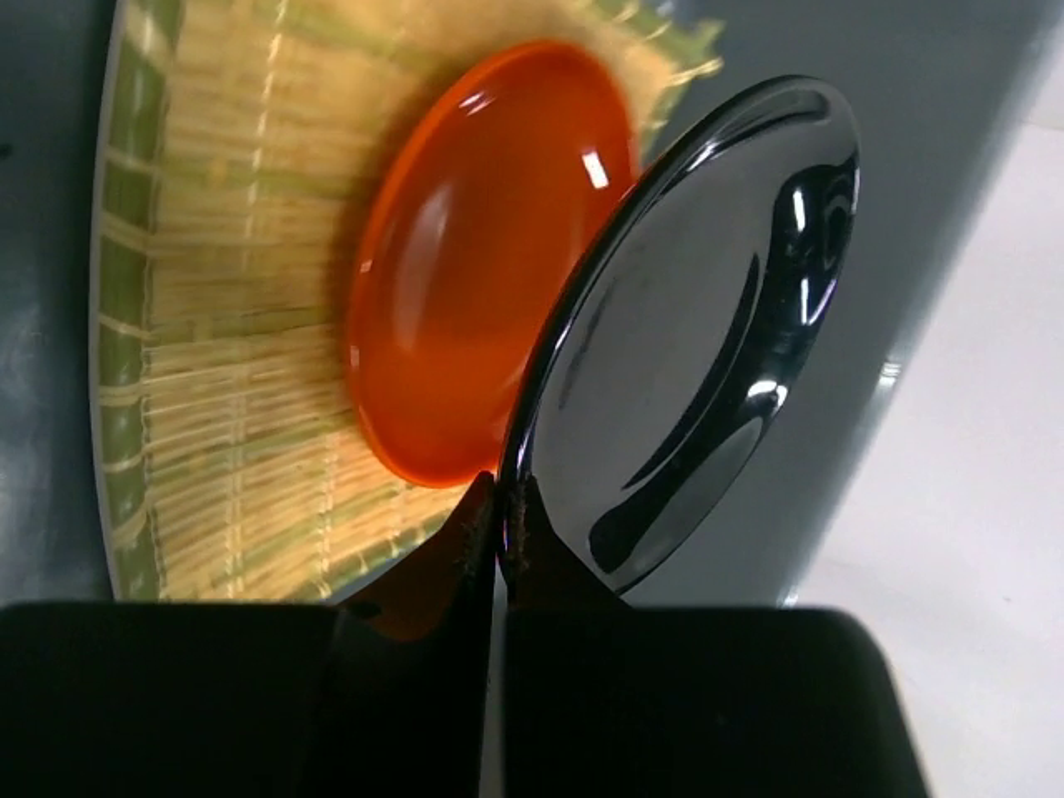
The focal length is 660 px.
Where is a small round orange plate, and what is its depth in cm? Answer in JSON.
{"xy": [467, 281], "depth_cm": 21.0}
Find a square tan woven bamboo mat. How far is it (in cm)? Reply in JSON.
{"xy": [216, 333], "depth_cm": 14.7}
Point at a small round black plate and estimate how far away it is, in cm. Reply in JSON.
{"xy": [697, 333], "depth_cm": 19.5}
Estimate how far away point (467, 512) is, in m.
0.113
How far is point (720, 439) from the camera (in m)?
0.225
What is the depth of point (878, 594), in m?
0.598
